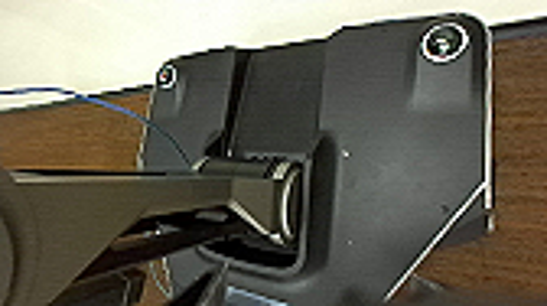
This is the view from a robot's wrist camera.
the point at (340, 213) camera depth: 0.439 m
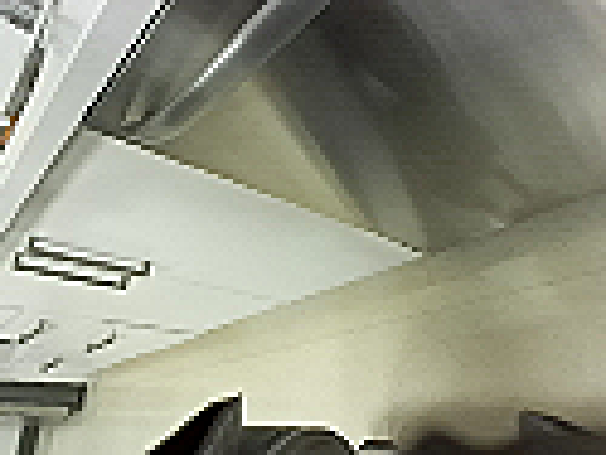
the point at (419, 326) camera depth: 1.025 m
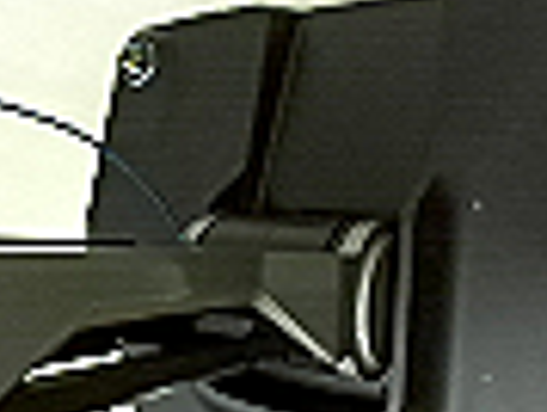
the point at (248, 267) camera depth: 0.316 m
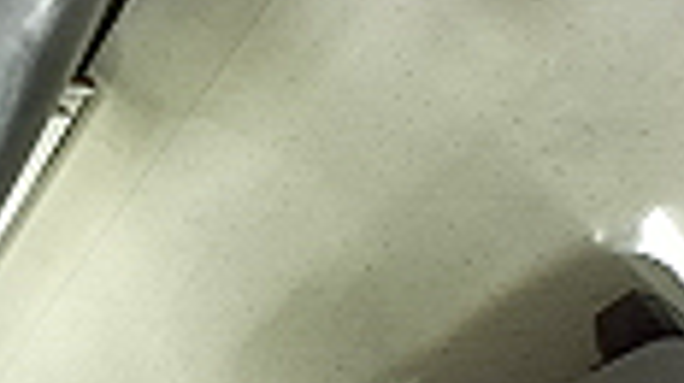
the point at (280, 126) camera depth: 0.756 m
